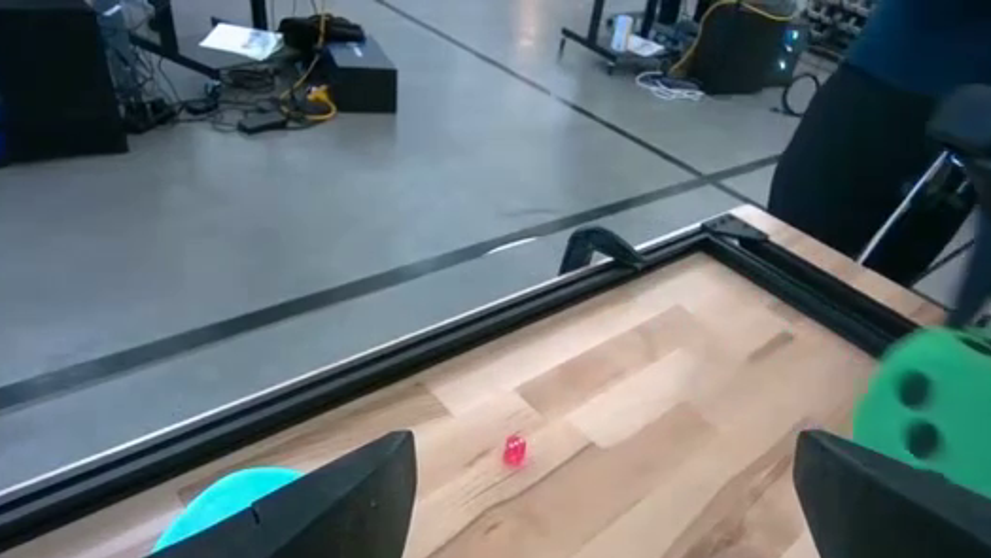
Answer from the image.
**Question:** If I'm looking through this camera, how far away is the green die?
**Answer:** 24.4 cm.

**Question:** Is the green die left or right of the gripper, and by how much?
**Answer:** Best guess: 16.3 cm to the right.

